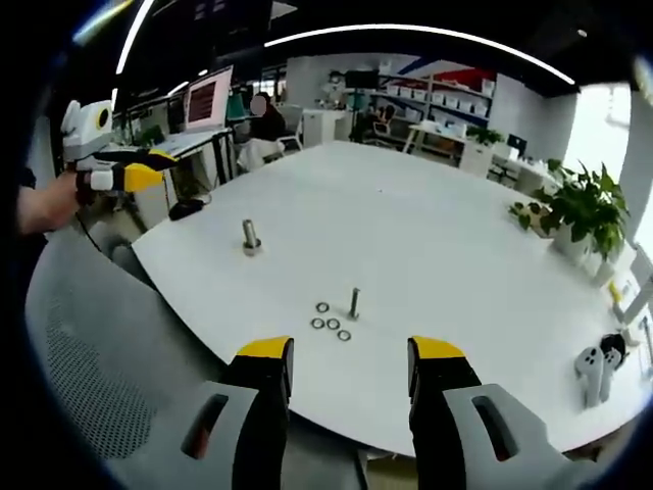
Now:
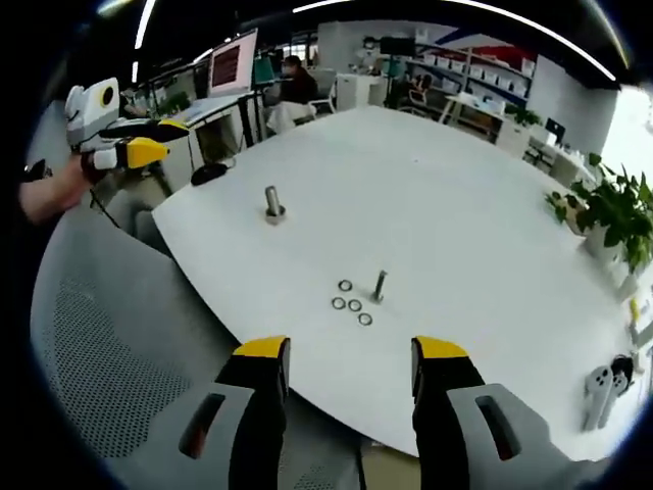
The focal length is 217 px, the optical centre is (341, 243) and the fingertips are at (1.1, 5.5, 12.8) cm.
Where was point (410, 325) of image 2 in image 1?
[388, 336]
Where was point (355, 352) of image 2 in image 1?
[338, 366]
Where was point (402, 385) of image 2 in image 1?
[389, 392]
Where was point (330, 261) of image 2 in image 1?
[305, 286]
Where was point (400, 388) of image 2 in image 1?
[387, 395]
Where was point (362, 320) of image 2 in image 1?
[341, 336]
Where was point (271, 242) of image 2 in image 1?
[249, 272]
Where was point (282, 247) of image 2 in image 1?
[259, 276]
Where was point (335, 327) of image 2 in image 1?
[316, 345]
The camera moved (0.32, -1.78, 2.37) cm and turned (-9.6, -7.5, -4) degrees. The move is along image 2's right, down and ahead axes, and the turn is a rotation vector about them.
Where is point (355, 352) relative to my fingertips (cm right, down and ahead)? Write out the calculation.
Match in image 1: (338, 366)
Lens distortion: too large to triangulate
Estimated depth: about 23.1 cm
Right of the camera: about 1.6 cm
Down from the camera: about 12.8 cm
From the fingertips = (right, down, depth) - fingertips = (1.6, 12.8, 23.1) - (1.1, 5.5, 12.8) = (0.5, 7.3, 10.3) cm
Between the fingers? no
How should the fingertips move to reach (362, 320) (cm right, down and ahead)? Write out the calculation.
Match in image 1: (341, 336)
Lens distortion: too large to triangulate
Estimated depth: about 25.9 cm
Right of the camera: about 2.5 cm
Down from the camera: about 9.6 cm
From the fingertips = (right, down, depth) - fingertips = (2.5, 9.6, 25.9) - (1.1, 5.5, 12.8) = (1.4, 4.1, 13.1) cm
Between the fingers? no
